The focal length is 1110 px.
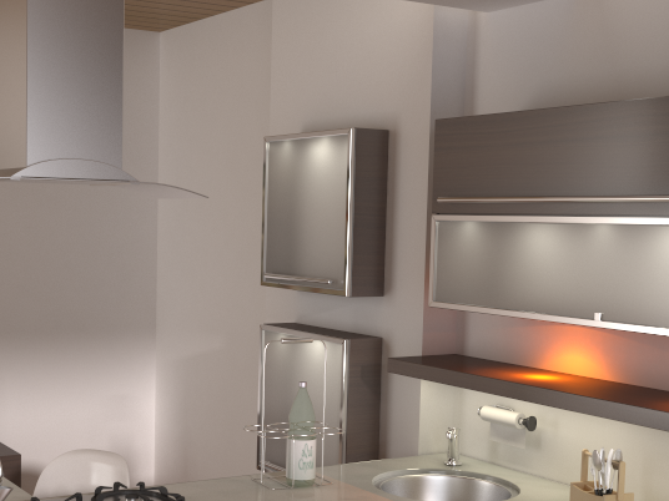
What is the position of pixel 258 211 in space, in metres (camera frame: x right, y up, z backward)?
(-0.35, 0.18, -5.07)

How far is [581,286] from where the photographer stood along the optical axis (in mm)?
3070

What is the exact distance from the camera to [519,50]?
371cm

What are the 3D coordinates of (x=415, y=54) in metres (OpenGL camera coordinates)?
(0.27, 0.68, -3.92)

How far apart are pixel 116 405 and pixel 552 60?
3241 millimetres

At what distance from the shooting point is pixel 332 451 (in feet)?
13.2

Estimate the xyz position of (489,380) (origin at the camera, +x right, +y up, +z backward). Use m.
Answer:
(0.47, -0.39, -3.37)

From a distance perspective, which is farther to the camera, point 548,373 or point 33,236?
point 33,236

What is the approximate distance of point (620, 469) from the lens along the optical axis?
3.08 meters

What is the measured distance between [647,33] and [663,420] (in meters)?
1.14

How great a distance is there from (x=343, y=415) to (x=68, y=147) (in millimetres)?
1696

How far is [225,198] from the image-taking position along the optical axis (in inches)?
210

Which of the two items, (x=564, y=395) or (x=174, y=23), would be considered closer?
(x=564, y=395)

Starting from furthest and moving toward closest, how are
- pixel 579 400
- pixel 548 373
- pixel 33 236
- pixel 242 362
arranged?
pixel 33 236
pixel 242 362
pixel 548 373
pixel 579 400

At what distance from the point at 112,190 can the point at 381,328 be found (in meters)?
2.27

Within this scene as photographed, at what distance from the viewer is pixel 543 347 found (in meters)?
3.61

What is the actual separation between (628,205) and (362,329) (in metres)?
1.44

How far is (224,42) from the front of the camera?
17.5ft

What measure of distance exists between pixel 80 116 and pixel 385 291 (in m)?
1.65

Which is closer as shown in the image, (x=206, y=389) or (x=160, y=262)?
(x=206, y=389)

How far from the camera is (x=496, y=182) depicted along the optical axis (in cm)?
334

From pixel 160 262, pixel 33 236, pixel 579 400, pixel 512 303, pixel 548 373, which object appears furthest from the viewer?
pixel 160 262

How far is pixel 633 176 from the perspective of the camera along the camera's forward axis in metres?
2.92
